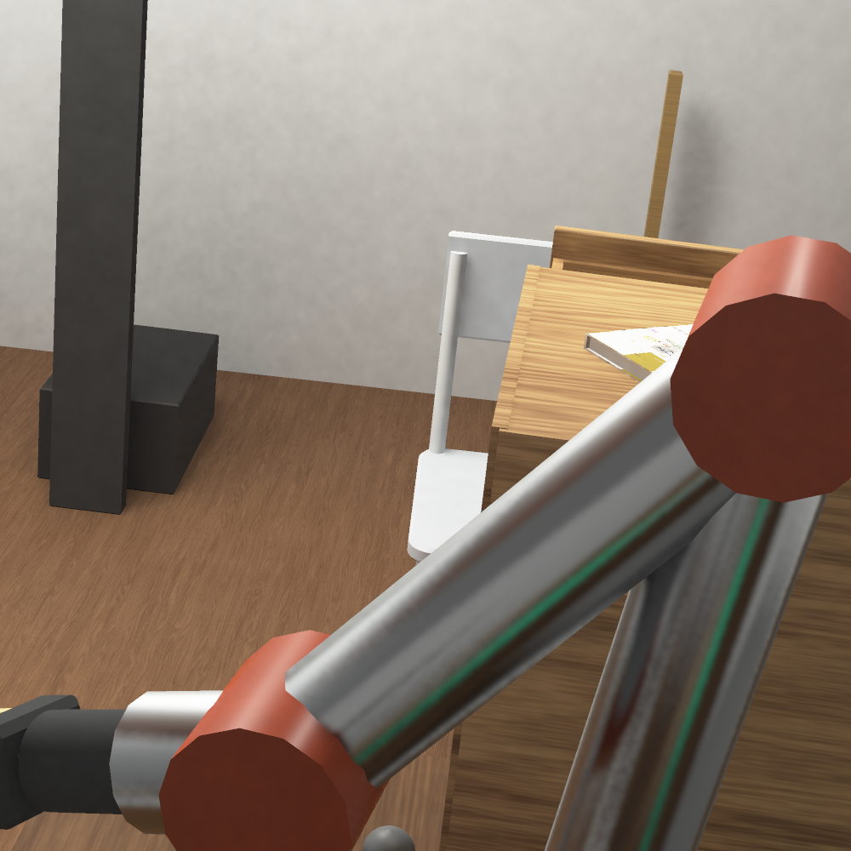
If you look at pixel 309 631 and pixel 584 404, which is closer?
pixel 309 631

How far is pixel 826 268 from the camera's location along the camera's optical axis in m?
0.681

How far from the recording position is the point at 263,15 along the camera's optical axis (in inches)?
171.79

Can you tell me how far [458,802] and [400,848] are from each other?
1.398ft

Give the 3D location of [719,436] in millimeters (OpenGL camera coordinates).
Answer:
(108, -4, -666)

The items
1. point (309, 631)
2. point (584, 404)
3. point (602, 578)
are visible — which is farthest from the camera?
point (584, 404)

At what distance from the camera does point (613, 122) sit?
4.421 meters

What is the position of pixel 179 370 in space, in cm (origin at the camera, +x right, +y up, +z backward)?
(-55.3, 12.4, -406.6)

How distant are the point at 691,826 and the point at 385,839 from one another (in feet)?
2.298

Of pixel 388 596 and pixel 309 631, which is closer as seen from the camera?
pixel 388 596

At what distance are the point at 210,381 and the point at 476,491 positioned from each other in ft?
4.706

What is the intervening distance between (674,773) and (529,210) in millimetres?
3840

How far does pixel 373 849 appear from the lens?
1.419 meters

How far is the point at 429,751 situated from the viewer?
309.0cm

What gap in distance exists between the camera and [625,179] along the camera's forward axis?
4.471m

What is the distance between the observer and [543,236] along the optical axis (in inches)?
178.47

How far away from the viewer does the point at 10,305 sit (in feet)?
15.300

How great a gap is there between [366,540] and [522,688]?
286.6cm

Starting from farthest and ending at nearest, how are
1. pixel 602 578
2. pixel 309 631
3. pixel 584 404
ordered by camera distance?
pixel 584 404 > pixel 309 631 > pixel 602 578

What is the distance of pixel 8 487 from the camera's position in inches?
153.82

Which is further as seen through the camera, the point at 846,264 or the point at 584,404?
the point at 584,404

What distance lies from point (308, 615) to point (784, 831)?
2.547 m

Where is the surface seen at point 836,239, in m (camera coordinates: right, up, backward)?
(1.026, 0.464, -4.503)
